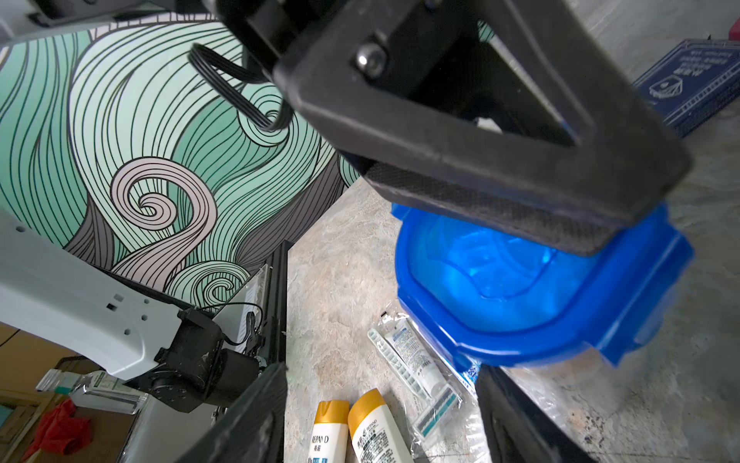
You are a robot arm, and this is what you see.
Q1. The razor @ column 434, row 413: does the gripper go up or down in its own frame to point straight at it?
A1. Down.

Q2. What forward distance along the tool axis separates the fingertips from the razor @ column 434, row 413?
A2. 0.063 m.

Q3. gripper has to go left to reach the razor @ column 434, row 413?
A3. No.

